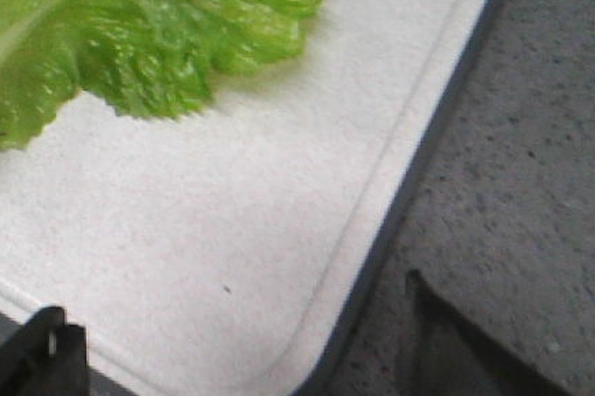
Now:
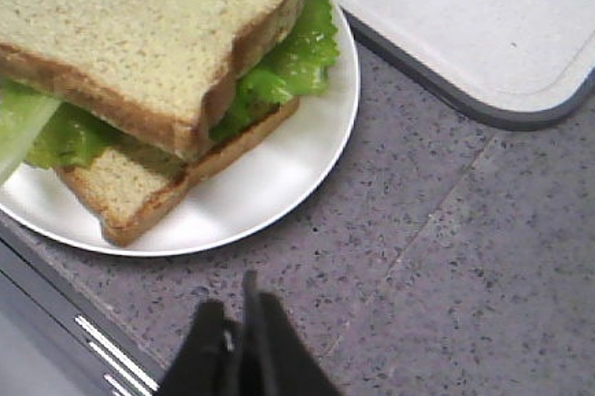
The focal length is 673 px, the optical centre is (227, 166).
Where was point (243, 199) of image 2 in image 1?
out of view
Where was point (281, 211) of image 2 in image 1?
out of view
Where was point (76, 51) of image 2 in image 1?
out of view
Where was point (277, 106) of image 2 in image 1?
out of view
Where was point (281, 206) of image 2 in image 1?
out of view
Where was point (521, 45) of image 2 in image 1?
[238, 287]
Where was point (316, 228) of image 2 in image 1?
out of view
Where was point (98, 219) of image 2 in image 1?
out of view
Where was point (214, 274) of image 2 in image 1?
out of view
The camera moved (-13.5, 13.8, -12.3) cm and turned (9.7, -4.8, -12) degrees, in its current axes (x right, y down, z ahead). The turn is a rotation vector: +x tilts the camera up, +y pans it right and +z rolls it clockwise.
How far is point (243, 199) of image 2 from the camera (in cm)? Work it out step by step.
Same point in image 1: out of view, so can't triangulate
Depth by eye ≈ 28.6 cm
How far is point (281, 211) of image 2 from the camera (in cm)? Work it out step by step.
Same point in image 1: out of view, so can't triangulate
Depth by eye ≈ 26.8 cm
